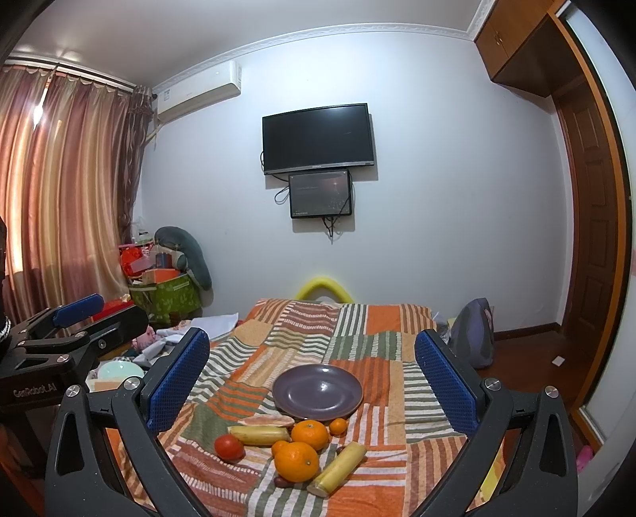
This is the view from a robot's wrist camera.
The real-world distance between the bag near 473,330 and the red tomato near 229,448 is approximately 1.5 meters.
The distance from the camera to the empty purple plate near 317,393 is 0.5 meters.
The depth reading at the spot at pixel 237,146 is 1.6 meters.
